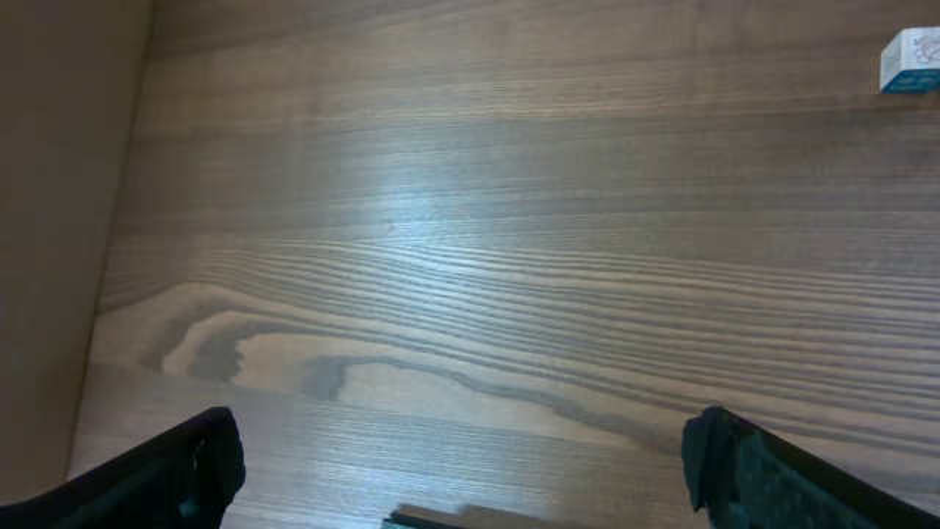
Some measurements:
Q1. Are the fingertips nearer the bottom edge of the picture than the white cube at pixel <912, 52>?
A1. yes

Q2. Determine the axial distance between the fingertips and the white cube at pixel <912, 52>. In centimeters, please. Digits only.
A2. 28.4

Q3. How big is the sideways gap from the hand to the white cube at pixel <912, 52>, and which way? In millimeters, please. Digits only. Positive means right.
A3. 301

